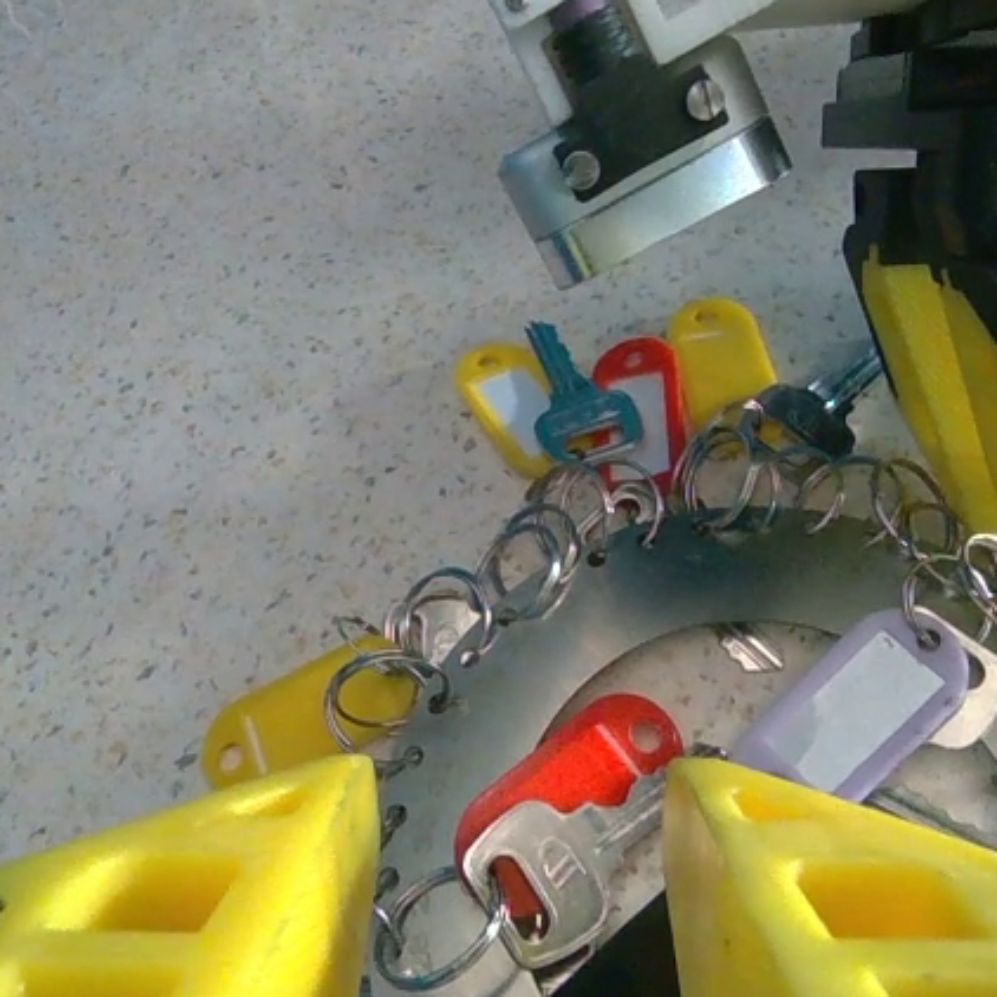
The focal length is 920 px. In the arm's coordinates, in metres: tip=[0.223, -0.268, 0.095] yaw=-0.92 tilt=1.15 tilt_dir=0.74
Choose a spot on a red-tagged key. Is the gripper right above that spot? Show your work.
Red-tagged key: at (572, 757)
Going straight down, the gripper lands at: (616, 956)
Error right in the image ≈ -0.005 m
Error up in the image ≈ 0.034 m
Image right, in the arm's axes = (cos(yaw), sin(yaw)) = (cos(-0.92), sin(-0.92)) = (0.606, -0.796)
Image up, in the arm's axes = (-sin(yaw), cos(yaw)) = (0.796, 0.606)
Move = error right × image right + error up × image up = -0.005 × (0.606, -0.796) + 0.034 × (0.796, 0.606) = (0.024, 0.025) m
New position = tip + move = (0.223, -0.268) + (0.024, 0.025) = (0.247, -0.243) m
Length of the move = √(0.024² + 0.025²) = 0.035 m
Lined up (within 0.02 m)? 0.035 ≥ 0.02, so no
